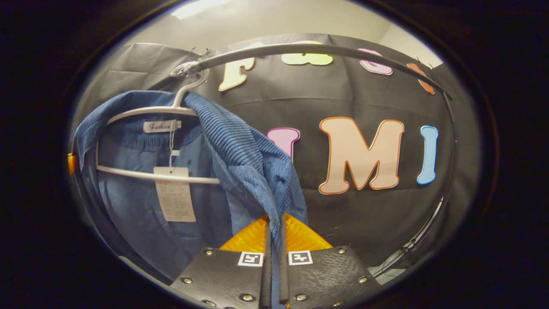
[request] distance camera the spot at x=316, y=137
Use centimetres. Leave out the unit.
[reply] 44.6
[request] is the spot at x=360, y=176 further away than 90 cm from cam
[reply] nope
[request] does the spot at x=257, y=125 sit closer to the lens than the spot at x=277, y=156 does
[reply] nope
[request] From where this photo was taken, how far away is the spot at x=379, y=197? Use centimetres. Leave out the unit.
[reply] 40.8
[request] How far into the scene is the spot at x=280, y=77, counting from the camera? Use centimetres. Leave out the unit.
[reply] 49.9
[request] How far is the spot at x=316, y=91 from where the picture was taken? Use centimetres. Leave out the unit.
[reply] 45.0
